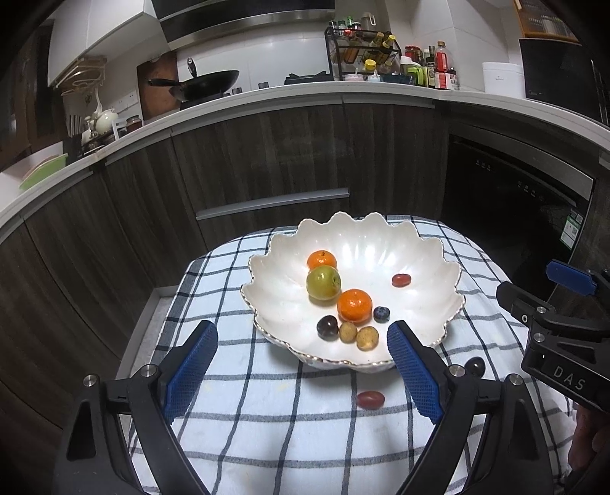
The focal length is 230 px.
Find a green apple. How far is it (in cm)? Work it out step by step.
Position in the image: (323, 284)
Endpoints: (306, 283), (341, 283)
Apparent size = 341 − 306 = 35 px
True size ≈ 4.6 cm
Depth = focal length × true size / apparent size = 230 × 4.6 / 35 = 30.2 cm
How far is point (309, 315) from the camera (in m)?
0.310
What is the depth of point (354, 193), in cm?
82.3
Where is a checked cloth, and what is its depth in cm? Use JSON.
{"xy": [270, 423], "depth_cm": 19.8}
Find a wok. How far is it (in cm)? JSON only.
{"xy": [212, 83], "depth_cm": 69.5}
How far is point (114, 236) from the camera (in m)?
0.752
